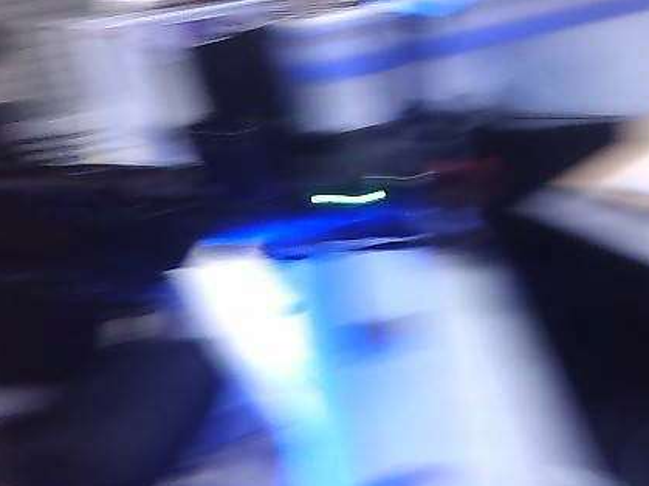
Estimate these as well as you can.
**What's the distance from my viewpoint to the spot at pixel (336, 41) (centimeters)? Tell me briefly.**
The distance between the lens and the spot at pixel (336, 41) is 57.2 centimeters.

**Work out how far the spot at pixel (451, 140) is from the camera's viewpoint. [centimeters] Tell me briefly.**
The estimated depth of the spot at pixel (451, 140) from the camera is 32.0 centimeters.

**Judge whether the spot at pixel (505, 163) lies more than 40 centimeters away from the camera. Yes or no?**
no

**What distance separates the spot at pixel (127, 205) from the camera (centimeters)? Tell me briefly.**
The camera sees the spot at pixel (127, 205) at a depth of 41.3 centimeters.

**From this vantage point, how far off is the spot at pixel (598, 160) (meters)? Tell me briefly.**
The estimated depth of the spot at pixel (598, 160) from the camera is 0.325 meters.

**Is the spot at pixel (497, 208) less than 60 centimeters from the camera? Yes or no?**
yes

